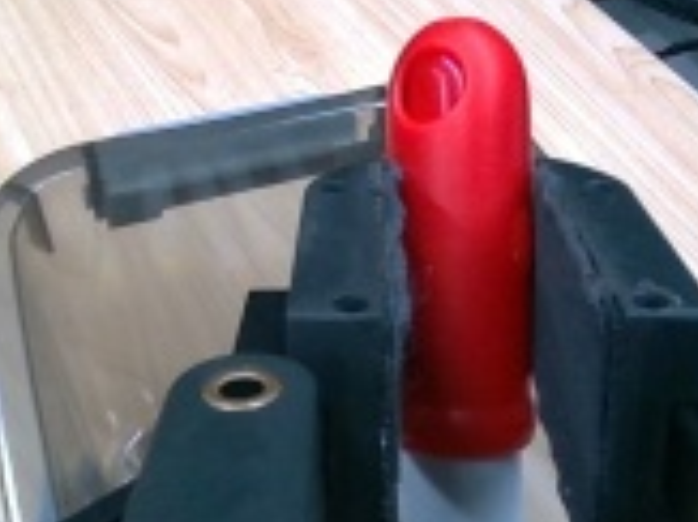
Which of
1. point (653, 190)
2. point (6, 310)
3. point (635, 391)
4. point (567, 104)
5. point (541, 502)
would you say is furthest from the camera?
point (567, 104)

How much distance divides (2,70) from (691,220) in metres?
0.351

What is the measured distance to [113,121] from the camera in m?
0.454

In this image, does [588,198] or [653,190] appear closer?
[588,198]

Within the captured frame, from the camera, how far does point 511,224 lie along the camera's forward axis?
0.341ft

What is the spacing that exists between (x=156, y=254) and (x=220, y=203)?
2.7 centimetres

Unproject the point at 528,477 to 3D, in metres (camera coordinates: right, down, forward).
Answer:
(0.067, 0.080, 0.353)

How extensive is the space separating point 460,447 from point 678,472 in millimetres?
30

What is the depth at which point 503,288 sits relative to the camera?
103 mm

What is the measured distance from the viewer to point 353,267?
8.3 centimetres

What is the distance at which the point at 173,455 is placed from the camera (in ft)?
0.211

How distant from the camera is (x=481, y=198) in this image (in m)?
0.103

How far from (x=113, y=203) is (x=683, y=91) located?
0.353 meters

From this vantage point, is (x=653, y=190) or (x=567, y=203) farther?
(x=653, y=190)

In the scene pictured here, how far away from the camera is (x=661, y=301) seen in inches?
2.99

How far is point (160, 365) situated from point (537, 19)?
1.054ft

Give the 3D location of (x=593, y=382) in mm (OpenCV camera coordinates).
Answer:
(20, 10, 78)

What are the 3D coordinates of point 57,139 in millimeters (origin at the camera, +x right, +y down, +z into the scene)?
(-138, -58, 443)

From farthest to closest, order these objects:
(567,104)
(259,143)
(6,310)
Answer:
1. (567,104)
2. (259,143)
3. (6,310)

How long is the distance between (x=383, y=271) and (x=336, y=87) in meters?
0.412

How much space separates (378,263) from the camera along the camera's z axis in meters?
0.083

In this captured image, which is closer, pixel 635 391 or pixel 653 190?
pixel 635 391

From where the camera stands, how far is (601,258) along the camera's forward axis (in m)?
0.082
